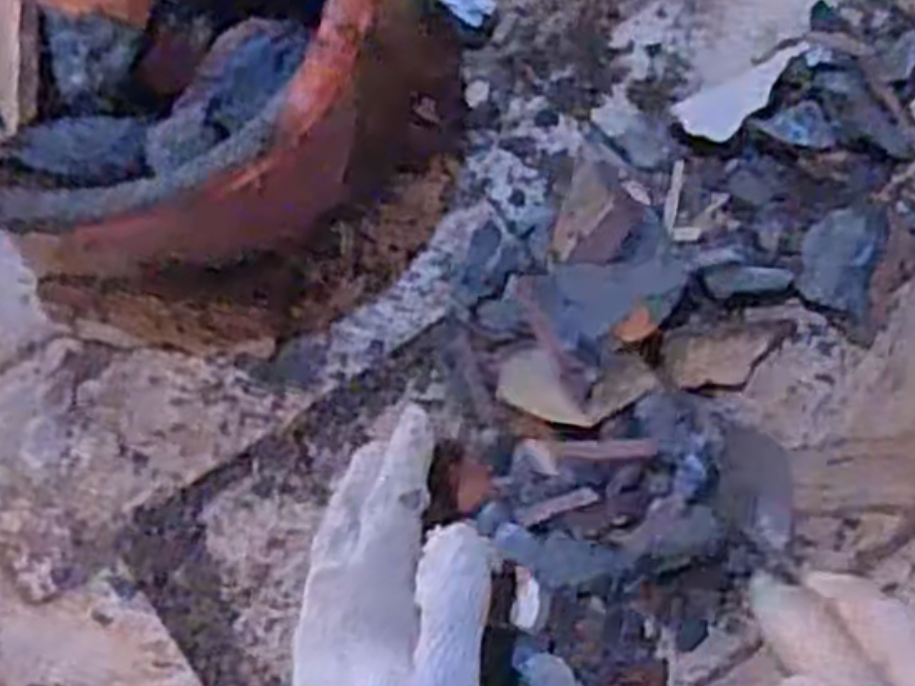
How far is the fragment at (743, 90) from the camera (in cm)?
60.9
